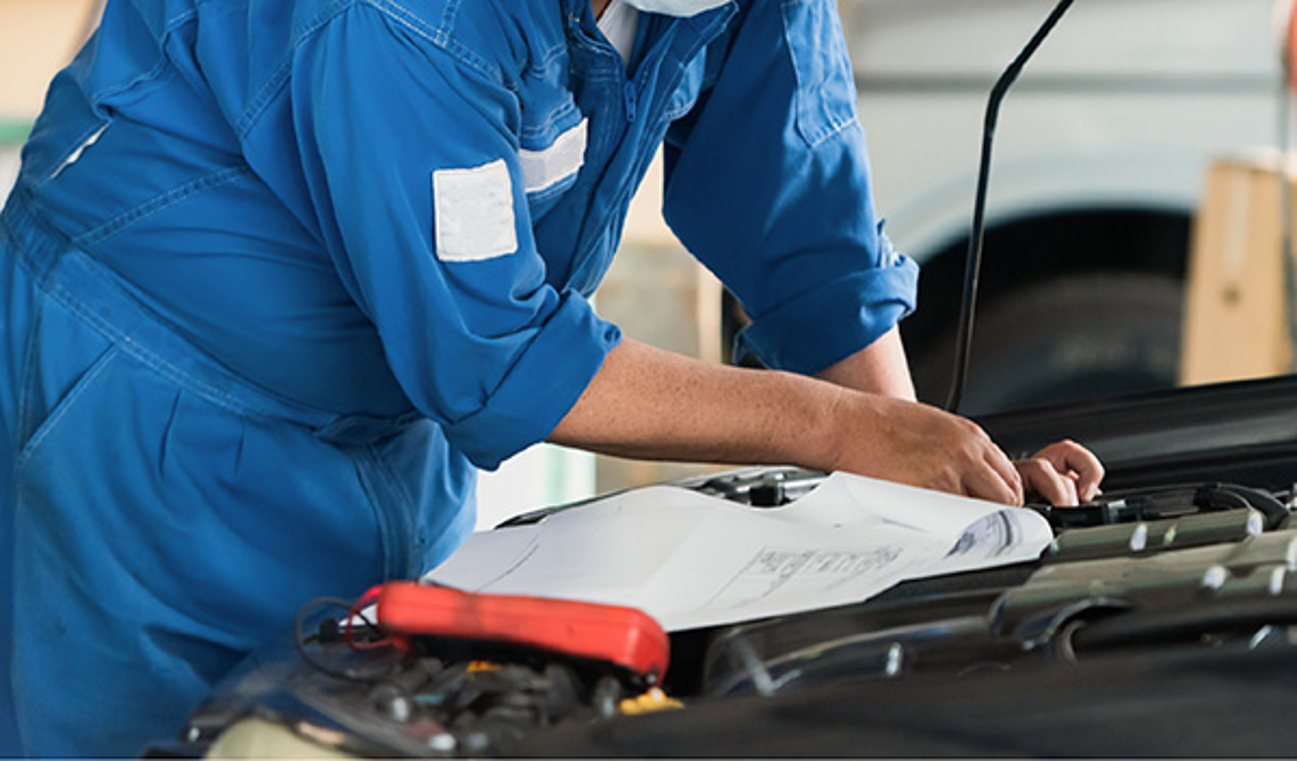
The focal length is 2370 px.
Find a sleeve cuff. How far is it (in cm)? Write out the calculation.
Location: (833, 318)
Edges: (736, 355), (917, 282)
Span in pixels = √((917 − 736)² + (355 − 282)²) = 195 px
True span ≈ 16.8 cm
Distance from the camera = focal length × true span / span in pixels = 2370 × 16.8 / 195 = 204.2 cm
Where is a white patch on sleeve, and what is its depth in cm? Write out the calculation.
Location: (474, 212)
Edges: (472, 169), (476, 260)
Span in pixels = √((476 − 472)² + (260 − 169)²) = 91 px
True span ≈ 6.0 cm
Distance from the camera = focal length × true span / span in pixels = 2370 × 6.0 / 91 = 156.3 cm
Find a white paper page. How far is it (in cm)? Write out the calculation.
Location: (744, 552)
Edges: (429, 578), (1051, 535)
Span in pixels = √((1051 − 429)² + (578 − 535)²) = 623 px
True span ≈ 40.5 cm
Distance from the camera = focal length × true span / span in pixels = 2370 × 40.5 / 623 = 154.1 cm
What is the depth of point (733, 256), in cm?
206.0
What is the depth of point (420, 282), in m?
1.559
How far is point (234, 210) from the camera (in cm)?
170.3
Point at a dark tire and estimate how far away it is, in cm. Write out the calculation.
Location: (1064, 344)
Edges: (915, 379), (1179, 316)
Span in pixels = √((1179 − 915)² + (379 − 316)²) = 271 px
True span ≈ 45.0 cm
Distance from the camera = focal length × true span / span in pixels = 2370 × 45.0 / 271 = 393.5 cm
